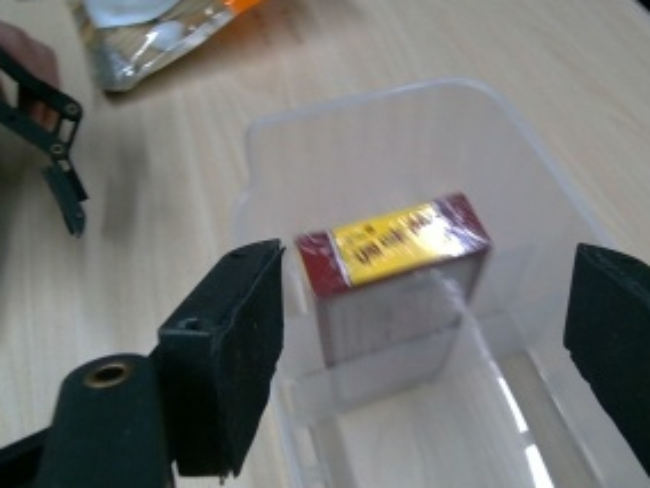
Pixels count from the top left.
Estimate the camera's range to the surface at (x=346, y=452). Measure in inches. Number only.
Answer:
9.5
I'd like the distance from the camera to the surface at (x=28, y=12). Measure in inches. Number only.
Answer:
17.6
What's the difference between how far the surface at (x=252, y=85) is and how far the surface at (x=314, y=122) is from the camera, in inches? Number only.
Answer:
5.7
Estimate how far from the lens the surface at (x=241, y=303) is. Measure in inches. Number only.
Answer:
3.0
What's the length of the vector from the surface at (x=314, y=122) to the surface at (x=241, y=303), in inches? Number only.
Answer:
7.1
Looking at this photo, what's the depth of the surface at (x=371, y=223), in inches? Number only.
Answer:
6.3
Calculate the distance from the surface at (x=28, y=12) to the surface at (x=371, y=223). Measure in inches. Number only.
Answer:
17.1
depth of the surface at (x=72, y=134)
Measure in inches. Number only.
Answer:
11.1
